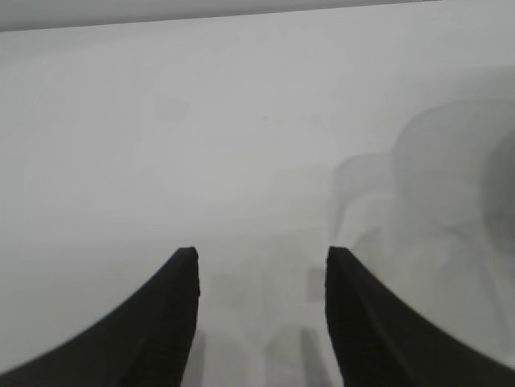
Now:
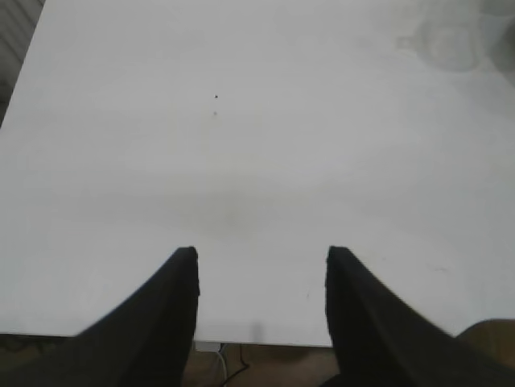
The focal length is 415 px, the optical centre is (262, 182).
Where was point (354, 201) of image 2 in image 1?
out of view
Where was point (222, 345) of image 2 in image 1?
out of view
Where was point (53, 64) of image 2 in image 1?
out of view
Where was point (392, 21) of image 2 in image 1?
[286, 235]
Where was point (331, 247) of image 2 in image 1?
on the gripper
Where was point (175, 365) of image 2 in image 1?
on the gripper
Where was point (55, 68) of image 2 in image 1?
out of view
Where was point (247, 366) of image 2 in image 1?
out of view
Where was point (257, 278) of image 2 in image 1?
out of view
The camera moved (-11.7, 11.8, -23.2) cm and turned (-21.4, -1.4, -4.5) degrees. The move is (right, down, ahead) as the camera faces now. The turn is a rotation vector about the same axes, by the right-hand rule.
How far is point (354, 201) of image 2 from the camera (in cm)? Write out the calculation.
Match in image 1: out of view, so can't triangulate
Depth ≈ 34.9 cm
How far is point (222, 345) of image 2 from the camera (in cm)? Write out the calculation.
Match in image 1: out of view, so can't triangulate
Depth ≈ 31.2 cm
